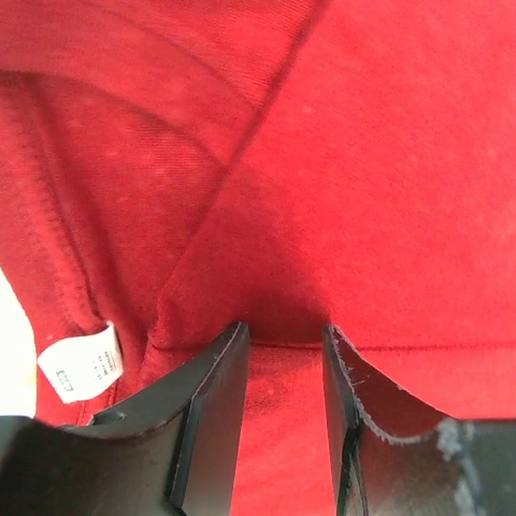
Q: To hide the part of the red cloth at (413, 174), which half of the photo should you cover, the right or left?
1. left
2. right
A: 2.
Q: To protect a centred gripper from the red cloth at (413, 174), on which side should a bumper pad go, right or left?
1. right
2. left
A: 1.
